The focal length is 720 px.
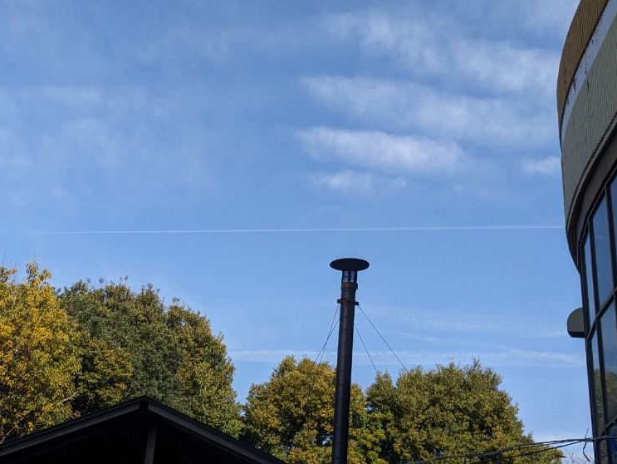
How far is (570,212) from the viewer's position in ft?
31.8

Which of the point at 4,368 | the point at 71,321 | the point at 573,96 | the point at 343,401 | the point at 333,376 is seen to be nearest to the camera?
the point at 573,96

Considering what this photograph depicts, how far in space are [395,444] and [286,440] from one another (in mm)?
5372

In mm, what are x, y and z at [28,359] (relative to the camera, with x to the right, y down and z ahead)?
(-9440, 4300, 24283)

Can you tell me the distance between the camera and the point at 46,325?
2559 centimetres

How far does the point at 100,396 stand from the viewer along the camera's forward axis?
30.5 meters

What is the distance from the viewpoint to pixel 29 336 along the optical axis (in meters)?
24.3

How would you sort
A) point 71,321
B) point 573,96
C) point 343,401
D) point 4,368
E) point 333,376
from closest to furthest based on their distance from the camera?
point 573,96 → point 343,401 → point 4,368 → point 71,321 → point 333,376

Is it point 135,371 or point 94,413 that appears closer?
point 94,413

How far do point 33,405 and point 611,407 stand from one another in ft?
69.6

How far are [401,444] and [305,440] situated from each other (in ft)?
16.0

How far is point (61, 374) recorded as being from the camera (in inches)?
1034

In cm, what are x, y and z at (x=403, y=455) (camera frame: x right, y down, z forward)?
(465, 1095, 3518)

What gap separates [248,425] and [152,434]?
25287 mm

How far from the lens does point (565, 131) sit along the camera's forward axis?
10182mm

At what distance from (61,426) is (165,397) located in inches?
886

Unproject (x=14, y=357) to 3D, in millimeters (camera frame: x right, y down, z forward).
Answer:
(-9852, 4189, 24131)

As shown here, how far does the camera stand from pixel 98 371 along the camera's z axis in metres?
30.6

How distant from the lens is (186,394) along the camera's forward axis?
35224 mm

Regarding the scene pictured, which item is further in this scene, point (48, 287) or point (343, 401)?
point (48, 287)

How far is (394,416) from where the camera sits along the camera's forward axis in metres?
36.5

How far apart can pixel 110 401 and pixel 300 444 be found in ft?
30.6

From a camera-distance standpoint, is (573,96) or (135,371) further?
(135,371)
